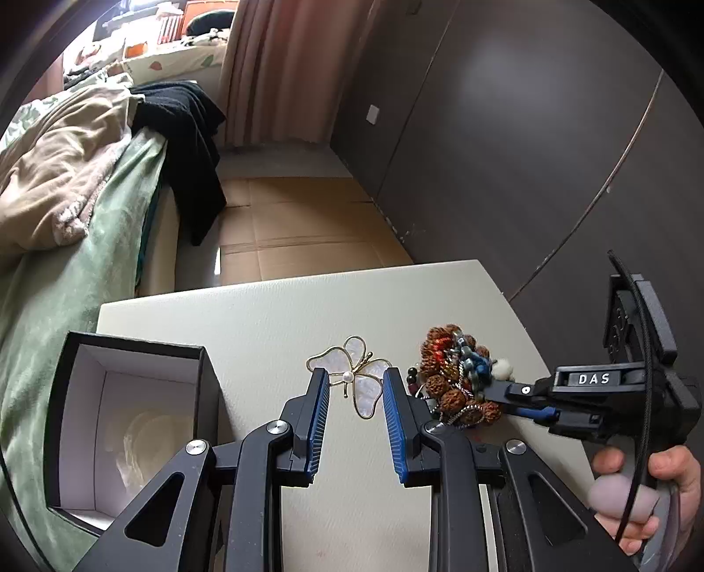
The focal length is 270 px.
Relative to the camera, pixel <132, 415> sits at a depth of 128 millimeters.
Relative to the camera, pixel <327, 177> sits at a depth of 1236 millimeters.
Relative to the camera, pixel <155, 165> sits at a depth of 376 millimeters.
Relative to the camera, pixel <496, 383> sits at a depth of 183 millimeters.
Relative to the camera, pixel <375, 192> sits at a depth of 1145 millimeters.
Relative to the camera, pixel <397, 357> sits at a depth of 221 millimeters.
